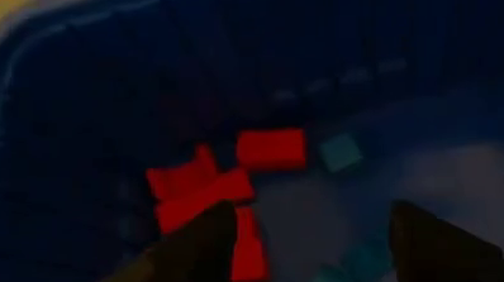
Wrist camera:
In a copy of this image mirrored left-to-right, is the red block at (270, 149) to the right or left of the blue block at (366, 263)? Right.
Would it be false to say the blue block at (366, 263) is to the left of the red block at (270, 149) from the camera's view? Yes.
